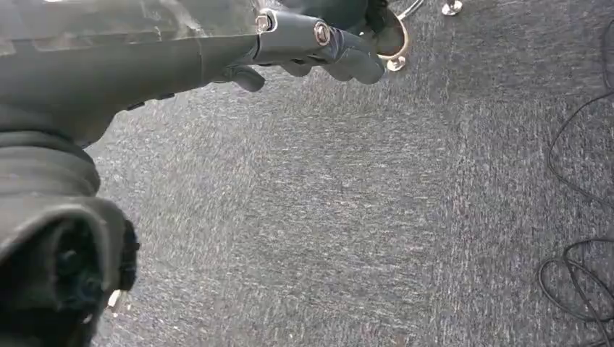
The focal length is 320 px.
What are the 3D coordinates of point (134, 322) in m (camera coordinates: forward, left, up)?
(0.846, 0.466, -0.401)

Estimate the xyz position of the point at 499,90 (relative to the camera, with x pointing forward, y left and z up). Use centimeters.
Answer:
(64.4, -39.9, 17.4)

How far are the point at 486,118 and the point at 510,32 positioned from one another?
22.7cm

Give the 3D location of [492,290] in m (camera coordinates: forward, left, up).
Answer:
(0.502, -0.301, -0.187)

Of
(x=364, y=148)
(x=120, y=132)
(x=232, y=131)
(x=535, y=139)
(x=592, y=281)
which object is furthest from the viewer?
(x=120, y=132)

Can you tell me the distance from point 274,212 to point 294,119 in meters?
0.28

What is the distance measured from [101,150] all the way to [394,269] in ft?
4.58

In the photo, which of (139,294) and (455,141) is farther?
(139,294)

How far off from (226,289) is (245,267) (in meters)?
0.07

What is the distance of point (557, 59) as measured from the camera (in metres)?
0.62

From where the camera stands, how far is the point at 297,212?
0.75 metres

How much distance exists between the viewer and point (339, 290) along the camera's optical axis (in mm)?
623

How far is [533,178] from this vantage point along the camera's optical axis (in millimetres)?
544

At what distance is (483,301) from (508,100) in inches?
15.45

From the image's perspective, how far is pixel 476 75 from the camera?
0.68 m

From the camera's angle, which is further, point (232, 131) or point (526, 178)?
point (232, 131)

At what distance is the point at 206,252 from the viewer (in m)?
0.83

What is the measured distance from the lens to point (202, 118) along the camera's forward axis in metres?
1.14

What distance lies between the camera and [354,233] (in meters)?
0.66

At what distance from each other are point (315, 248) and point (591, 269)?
0.46m

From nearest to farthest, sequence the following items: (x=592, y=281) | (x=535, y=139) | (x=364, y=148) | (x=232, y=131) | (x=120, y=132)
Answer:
1. (x=592, y=281)
2. (x=535, y=139)
3. (x=364, y=148)
4. (x=232, y=131)
5. (x=120, y=132)

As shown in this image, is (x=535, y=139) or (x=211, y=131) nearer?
(x=535, y=139)

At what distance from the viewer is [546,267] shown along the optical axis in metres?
0.48
